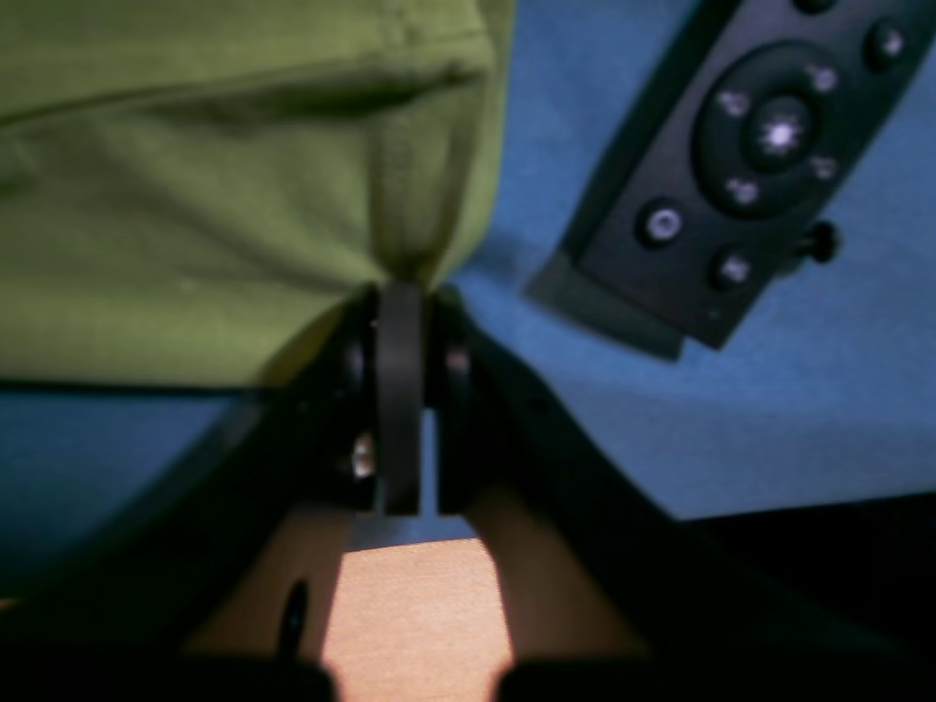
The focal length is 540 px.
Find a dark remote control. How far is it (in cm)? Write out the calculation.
Position in the image: (784, 74)
Edge pixels: (659, 68), (838, 184)
Size in the image = √((838 - 659)² + (184 - 68)²) = 213 px
True size ≈ 4.1 cm
Distance from the camera = focal length × true size / size in the image = 540 × 4.1 / 213 = 10.4 cm
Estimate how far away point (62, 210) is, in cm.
10.5
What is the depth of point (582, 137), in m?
0.107
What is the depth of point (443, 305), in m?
0.100
